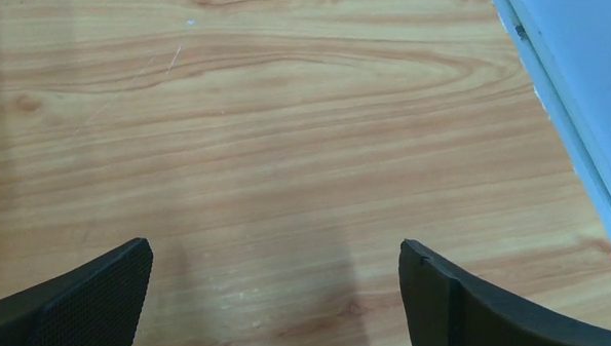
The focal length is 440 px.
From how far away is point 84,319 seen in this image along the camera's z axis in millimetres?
100

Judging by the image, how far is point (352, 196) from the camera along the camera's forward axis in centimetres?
20.2

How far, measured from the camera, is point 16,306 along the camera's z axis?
0.09m

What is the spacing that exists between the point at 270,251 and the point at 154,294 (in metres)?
0.05

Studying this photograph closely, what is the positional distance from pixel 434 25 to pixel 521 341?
0.741 ft

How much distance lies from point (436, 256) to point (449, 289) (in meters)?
0.03

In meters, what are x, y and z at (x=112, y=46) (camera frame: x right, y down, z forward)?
(-0.089, -0.058, 0.202)

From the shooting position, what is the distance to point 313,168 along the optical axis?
0.666 ft

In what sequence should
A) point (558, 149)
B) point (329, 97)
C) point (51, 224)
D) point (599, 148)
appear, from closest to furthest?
point (51, 224) < point (329, 97) < point (558, 149) < point (599, 148)

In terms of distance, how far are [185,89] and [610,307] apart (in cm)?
22.8

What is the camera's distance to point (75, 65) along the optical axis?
0.19m

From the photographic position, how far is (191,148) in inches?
7.54

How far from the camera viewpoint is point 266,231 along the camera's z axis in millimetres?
185

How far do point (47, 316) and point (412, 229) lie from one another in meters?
0.15

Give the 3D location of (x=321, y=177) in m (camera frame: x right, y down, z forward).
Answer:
(0.007, 0.002, 0.203)

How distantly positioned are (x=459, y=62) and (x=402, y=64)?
3.8 centimetres

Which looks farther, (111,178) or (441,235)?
(441,235)

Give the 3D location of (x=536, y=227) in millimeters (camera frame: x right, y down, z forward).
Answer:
(115, 27, 222)

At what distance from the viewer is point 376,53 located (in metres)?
0.24

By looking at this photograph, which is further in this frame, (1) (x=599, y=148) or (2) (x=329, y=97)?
(1) (x=599, y=148)

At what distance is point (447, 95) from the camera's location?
9.56 inches

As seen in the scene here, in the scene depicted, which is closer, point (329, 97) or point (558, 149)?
point (329, 97)

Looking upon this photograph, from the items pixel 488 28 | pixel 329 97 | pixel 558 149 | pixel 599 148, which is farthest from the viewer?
pixel 599 148
